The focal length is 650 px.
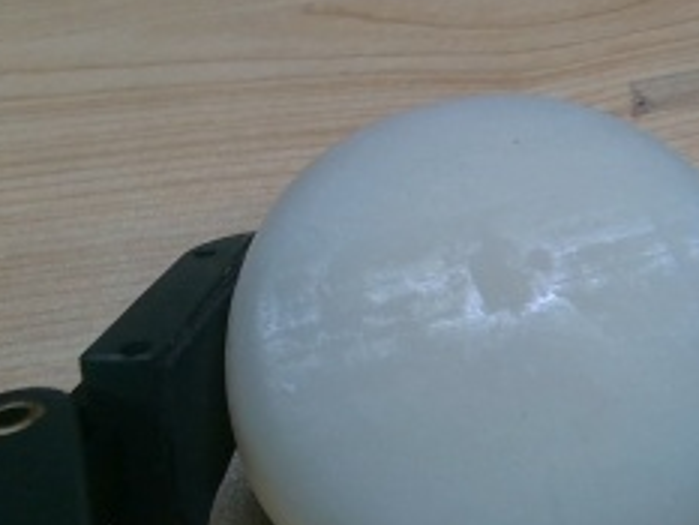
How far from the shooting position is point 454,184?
0.074 metres

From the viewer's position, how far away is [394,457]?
66 millimetres

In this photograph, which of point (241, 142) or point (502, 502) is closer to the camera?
point (502, 502)

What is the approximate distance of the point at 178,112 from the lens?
14.6 centimetres

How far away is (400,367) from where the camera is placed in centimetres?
6.8

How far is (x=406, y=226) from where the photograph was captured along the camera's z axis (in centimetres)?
7.2

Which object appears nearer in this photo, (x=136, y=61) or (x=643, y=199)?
(x=643, y=199)

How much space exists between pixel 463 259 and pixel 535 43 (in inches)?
3.86

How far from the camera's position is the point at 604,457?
0.205 feet

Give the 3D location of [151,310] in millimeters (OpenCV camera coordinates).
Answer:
(-22, 5, 77)

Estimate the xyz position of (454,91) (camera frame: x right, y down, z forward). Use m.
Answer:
(0.024, -0.038, 0.143)

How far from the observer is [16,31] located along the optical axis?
0.161 metres

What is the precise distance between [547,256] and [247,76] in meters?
0.101

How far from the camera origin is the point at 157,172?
0.140m

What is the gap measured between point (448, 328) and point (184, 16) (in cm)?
12.4

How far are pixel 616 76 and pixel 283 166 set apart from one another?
78 millimetres

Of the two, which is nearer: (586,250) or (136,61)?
(586,250)

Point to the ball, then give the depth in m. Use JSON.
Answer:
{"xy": [508, 343], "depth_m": 0.066}

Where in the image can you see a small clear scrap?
(670,91)
